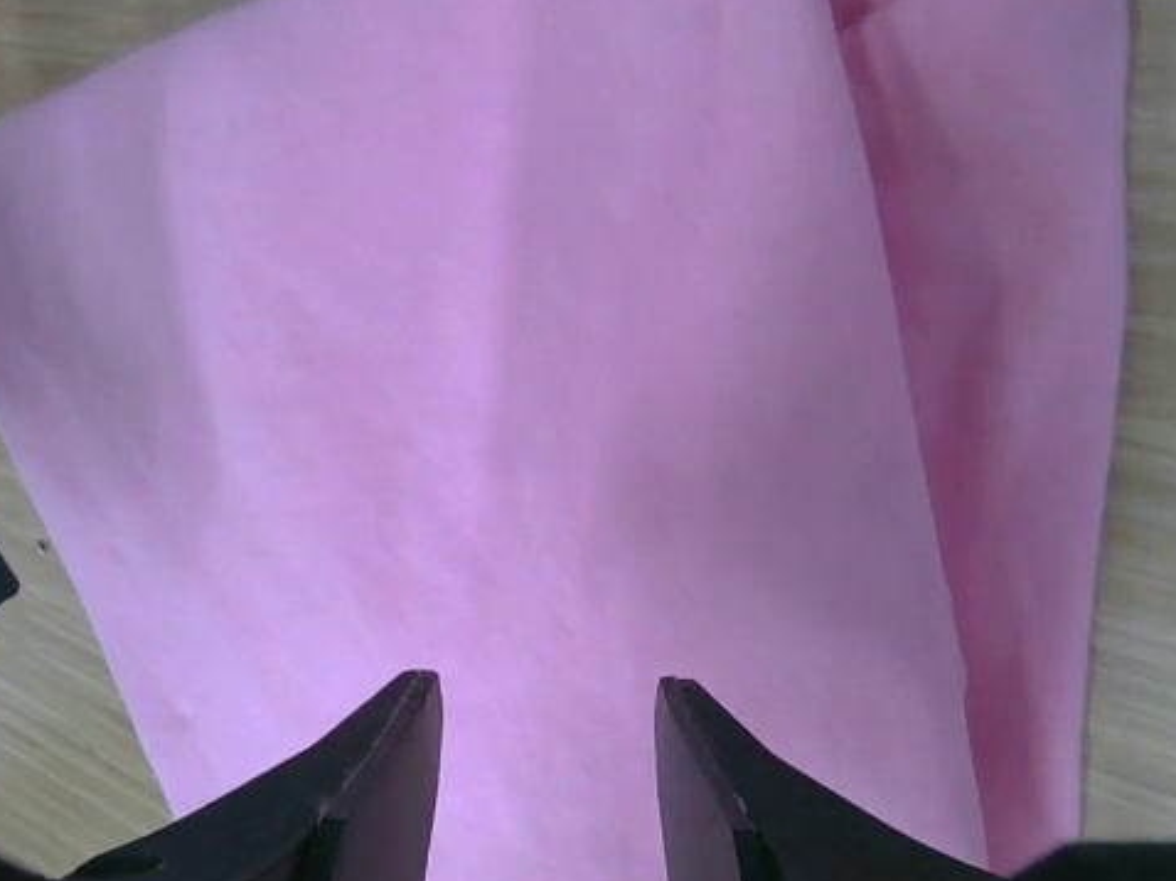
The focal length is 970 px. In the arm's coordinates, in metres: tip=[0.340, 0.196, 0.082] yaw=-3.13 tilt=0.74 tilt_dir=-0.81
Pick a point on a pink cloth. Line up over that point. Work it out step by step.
Pink cloth: pixel (564, 348)
Going straight down, the gripper lands at: (673, 603)
Gap right in the image ≈ -0.023 m
Gap up in the image ≈ 0.046 m
Image right, in the arm's axes = (cos(yaw), sin(yaw)) = (cos(-3.13), sin(-3.13)) = (-1.000, -0.012)
Image up, in the arm's axes = (-sin(yaw), cos(yaw)) = (0.012, -1.000)
Move = gap right × image right + gap up × image up = -0.023 × (-1.000, -0.012) + 0.046 × (0.012, -1.000) = (0.024, -0.046) m
New position = tip + move = (0.340, 0.196) + (0.024, -0.046) = (0.364, 0.150) m
Distance to move = √(0.024² + (-0.046)²) = 0.052 m
Lined up already (within 0.02 m)? 0.052 ≥ 0.02, so no
